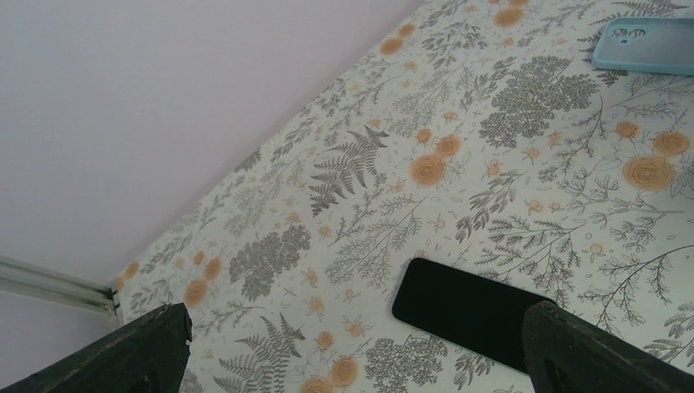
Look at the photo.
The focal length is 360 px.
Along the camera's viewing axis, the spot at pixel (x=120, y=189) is 0.521 meters out.
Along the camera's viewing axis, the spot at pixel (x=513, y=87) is 0.457 meters out.
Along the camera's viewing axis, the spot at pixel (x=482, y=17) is 0.543 meters out.
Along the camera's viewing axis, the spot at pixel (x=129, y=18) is 0.408 meters out.
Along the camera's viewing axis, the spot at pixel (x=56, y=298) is 0.525 meters out.
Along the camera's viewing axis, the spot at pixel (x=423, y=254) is 0.396 meters out.
